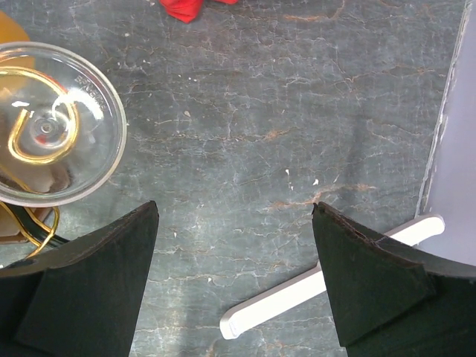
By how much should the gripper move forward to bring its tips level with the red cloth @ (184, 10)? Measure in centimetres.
30.2 cm.
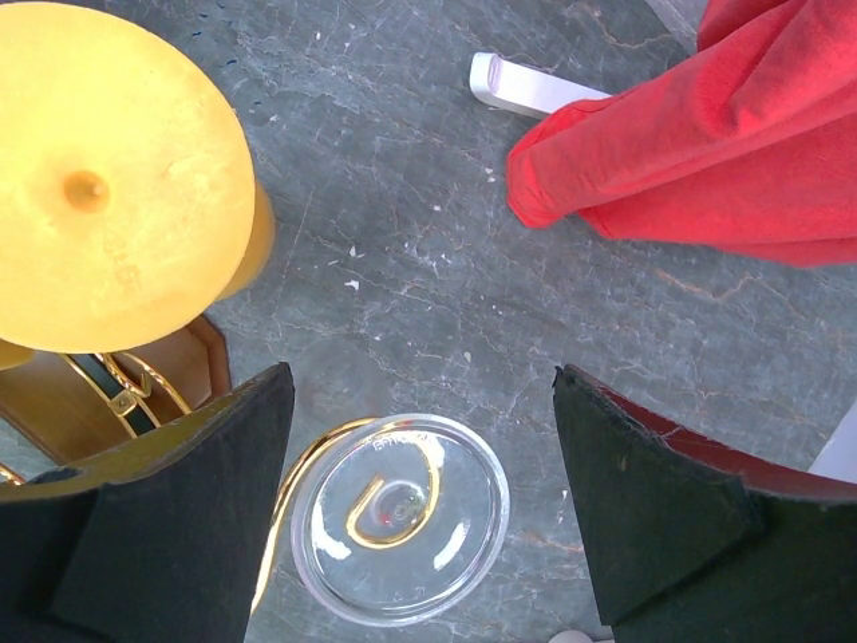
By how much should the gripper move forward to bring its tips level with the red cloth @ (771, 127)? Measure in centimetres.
10.3 cm.
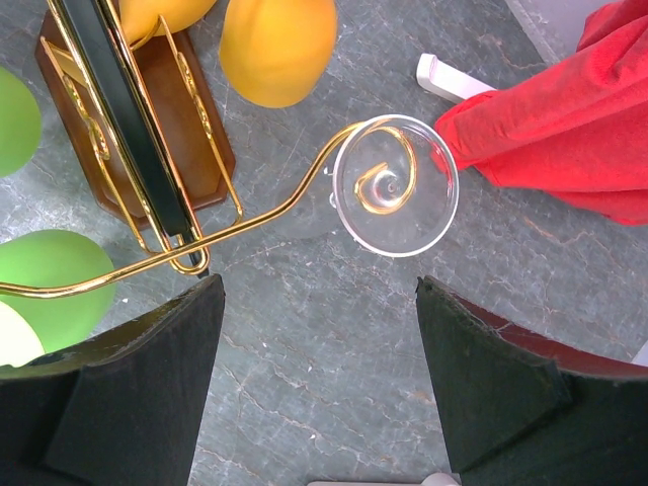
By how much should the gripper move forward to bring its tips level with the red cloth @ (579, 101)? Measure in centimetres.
16.2 cm.
